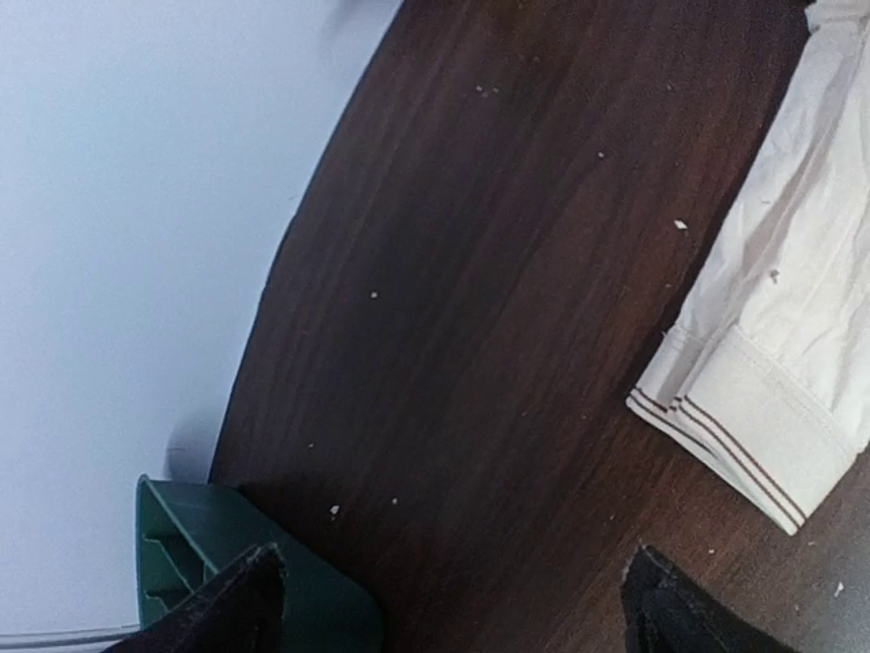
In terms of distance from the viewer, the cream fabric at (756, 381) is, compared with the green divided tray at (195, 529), closer.
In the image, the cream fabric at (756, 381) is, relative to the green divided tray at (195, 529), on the right.
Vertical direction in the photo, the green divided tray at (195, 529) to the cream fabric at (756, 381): up.
